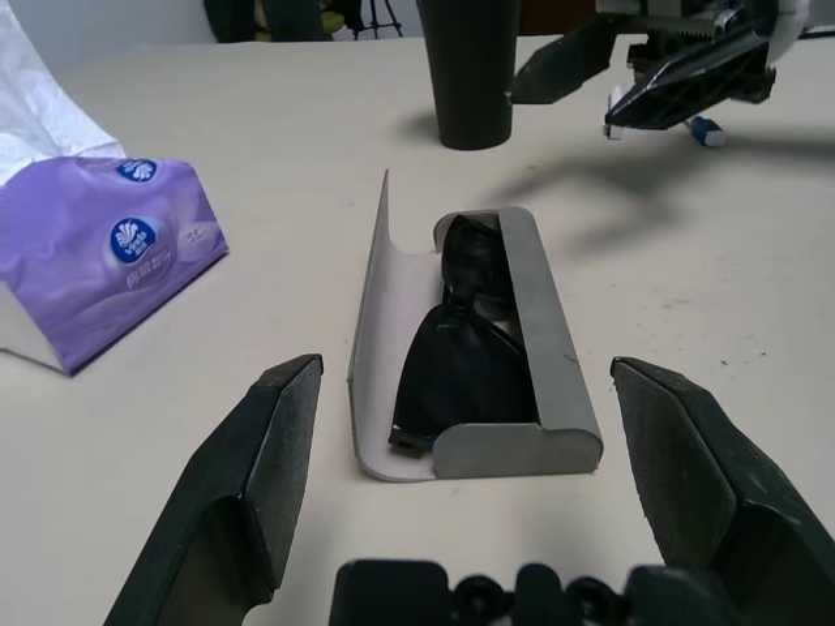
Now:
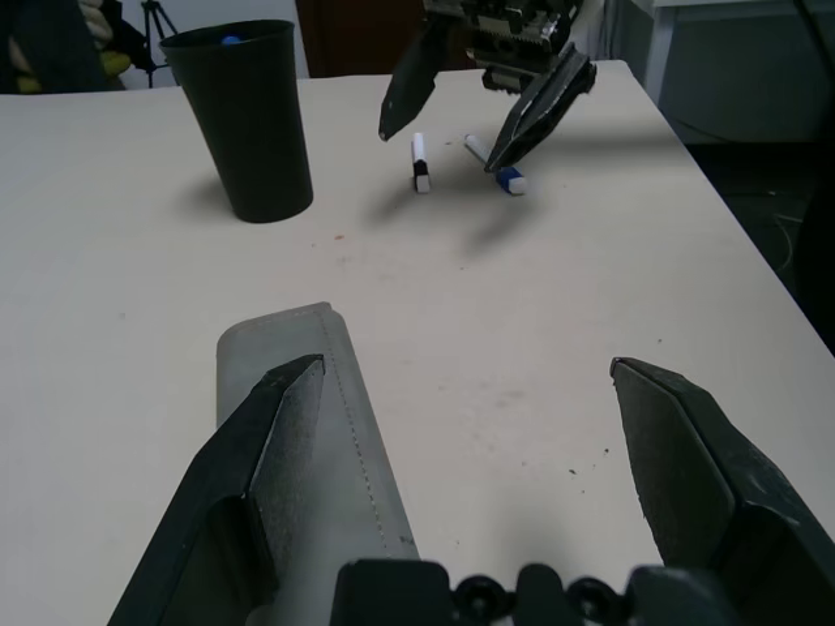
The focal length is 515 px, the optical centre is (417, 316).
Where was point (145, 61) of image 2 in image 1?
[355, 23]
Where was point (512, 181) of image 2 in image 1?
[709, 134]
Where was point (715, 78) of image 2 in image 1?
out of view
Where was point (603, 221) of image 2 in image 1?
[802, 177]
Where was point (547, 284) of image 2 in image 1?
[727, 224]
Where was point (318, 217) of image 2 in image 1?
[513, 150]
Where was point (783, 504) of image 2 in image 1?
on the gripper
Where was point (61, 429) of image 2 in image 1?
[307, 273]
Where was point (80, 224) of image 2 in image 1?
[315, 140]
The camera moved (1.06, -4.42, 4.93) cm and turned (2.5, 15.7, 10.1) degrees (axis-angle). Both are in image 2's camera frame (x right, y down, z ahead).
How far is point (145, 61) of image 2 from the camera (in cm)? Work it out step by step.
In image 1: (355, 23)
Lens distortion: small
With the camera's turn undone = (355, 23) rotated by (-2.5, -15.7, -10.1) degrees = (153, 57)
Parallax in x = 153 - 145 = 8 px, too small to triangulate
Depth ≈ 169.5 cm
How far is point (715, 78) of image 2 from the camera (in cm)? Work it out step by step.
In image 1: out of view, so can't triangulate
Depth ≈ 171.9 cm
